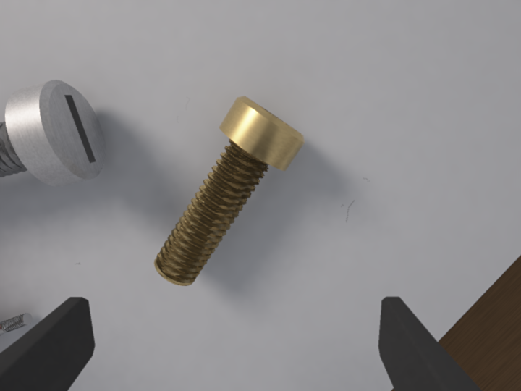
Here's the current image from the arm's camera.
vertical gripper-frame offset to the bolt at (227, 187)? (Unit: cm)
Estimate: 2.6 centimeters up.

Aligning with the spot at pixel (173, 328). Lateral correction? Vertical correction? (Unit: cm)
The offset is 3.9 centimeters left and 5.2 centimeters down.

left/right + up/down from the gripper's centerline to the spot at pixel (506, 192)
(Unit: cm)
Needs 11.4 centimeters right and 1.8 centimeters up to point at the spot at pixel (506, 192).

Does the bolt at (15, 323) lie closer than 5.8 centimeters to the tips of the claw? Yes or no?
No.

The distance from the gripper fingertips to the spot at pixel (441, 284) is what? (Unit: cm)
It's 12.0 centimeters.

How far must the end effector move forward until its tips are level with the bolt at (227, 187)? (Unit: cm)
4.8 centimeters along the approach axis.

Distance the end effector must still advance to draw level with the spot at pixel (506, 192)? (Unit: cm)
7.3 centimeters forward.

